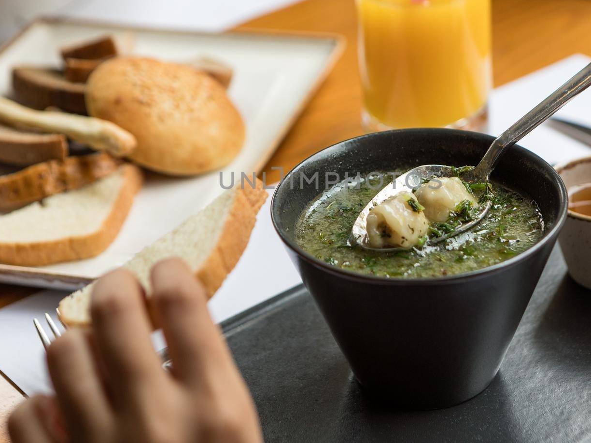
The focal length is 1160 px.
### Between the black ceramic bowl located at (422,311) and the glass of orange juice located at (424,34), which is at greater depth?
The glass of orange juice.

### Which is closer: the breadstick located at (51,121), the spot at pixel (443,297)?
The spot at pixel (443,297).

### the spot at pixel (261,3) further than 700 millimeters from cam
Yes.

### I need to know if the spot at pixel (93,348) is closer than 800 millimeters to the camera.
Yes.

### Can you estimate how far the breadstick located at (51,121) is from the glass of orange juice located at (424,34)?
219 millimeters.

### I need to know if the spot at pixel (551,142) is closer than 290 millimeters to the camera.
No.

